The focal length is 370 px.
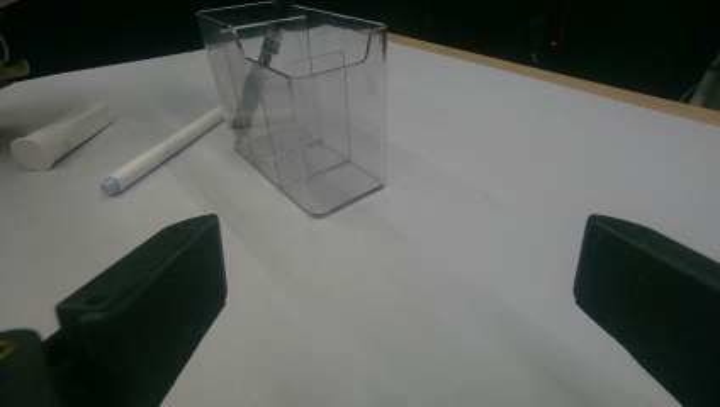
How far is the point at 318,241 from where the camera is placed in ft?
0.686

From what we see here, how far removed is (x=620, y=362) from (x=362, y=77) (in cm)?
17.2

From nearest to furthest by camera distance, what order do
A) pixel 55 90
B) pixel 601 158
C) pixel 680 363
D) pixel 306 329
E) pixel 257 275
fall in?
pixel 680 363, pixel 306 329, pixel 257 275, pixel 601 158, pixel 55 90

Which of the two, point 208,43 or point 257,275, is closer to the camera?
point 257,275

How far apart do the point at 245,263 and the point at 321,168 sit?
0.066 metres

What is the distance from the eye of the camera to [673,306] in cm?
6.5

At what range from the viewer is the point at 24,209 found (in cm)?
24.2

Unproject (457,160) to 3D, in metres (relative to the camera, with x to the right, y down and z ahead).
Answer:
(0.074, -0.032, 0.278)

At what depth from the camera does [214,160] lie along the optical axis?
0.943ft

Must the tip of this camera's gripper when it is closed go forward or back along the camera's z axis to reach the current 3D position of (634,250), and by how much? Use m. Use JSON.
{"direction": "back", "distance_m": 0.042}

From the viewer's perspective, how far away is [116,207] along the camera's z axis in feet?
0.788

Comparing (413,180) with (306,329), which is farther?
(413,180)

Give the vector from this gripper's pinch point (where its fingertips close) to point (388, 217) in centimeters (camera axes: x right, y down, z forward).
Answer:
(0.8, 0.2, 11.2)

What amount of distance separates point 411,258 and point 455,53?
0.479m

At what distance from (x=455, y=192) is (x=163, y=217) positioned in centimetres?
18.7

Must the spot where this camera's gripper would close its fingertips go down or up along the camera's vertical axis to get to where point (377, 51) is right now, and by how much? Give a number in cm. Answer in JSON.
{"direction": "up", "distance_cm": 8.6}

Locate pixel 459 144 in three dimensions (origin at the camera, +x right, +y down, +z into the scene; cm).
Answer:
(8.0, -4.7, 29.7)

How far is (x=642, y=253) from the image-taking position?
0.226ft

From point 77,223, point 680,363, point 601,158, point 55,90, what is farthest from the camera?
point 55,90

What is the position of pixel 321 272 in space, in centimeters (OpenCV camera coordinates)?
(-2.0, 3.5, 19.0)

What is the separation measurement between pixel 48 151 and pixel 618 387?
0.376 m

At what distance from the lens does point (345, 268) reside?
19.2 cm

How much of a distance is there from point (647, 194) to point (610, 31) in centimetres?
186.6

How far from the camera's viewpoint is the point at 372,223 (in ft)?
0.724

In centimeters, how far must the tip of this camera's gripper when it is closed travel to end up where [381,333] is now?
6.9

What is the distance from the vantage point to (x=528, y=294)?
0.573 feet
